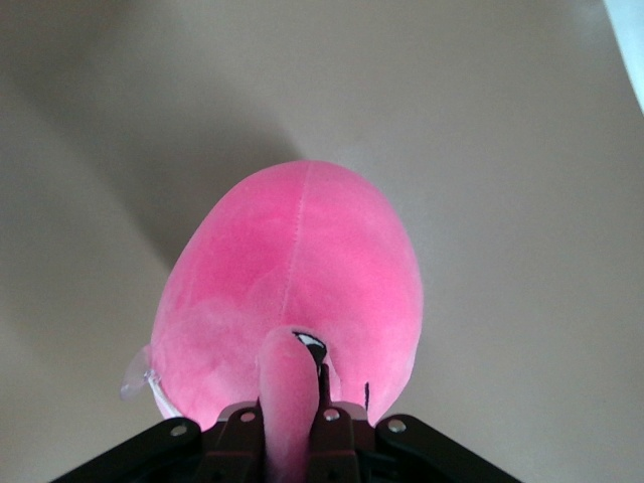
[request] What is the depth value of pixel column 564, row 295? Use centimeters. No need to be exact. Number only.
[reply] 45
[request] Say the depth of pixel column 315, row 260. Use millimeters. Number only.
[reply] 173
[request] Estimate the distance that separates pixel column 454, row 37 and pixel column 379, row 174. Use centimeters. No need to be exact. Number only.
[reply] 15
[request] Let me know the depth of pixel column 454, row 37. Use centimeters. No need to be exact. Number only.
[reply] 39
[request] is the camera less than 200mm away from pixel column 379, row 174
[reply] nope
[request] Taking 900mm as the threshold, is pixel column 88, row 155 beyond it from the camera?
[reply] nope
